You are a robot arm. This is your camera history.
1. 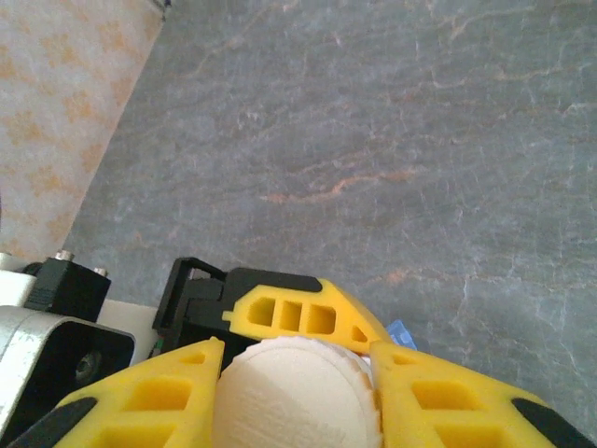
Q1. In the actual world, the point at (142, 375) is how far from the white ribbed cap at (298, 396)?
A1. around 1.3 in

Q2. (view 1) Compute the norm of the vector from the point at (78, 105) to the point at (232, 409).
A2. around 28.5 in

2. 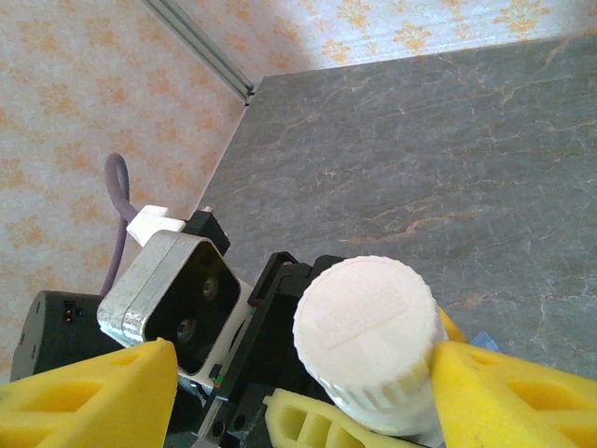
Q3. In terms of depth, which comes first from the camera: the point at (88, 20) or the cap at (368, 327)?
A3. the cap at (368, 327)

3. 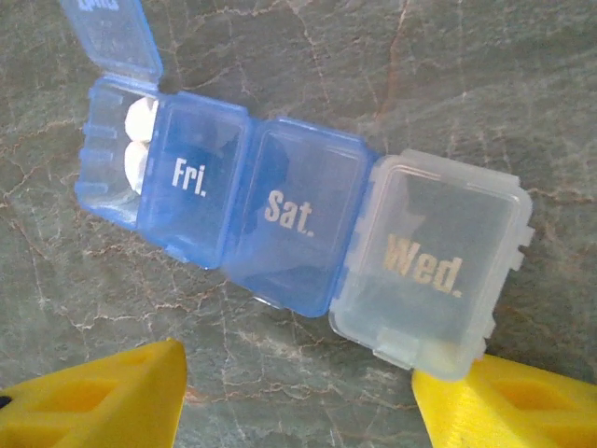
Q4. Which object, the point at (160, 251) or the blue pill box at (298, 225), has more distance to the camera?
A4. the point at (160, 251)

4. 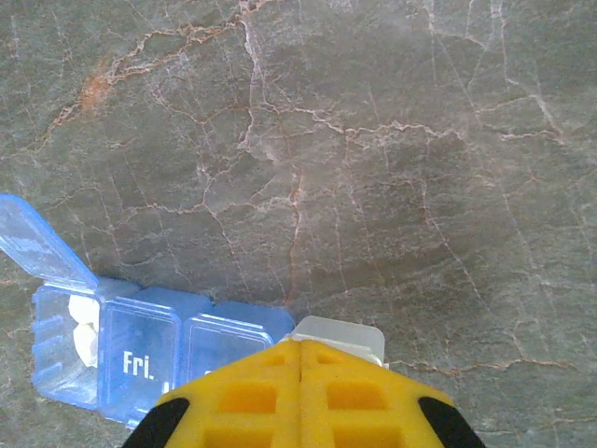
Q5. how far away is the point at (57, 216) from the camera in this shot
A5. around 5.6 in

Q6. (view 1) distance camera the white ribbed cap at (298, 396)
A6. around 3.1 in

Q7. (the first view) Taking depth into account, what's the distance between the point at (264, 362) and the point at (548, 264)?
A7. around 11.4 in

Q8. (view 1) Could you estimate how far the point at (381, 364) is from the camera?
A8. around 3.1 in

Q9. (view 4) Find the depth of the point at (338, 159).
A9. around 4.3 in

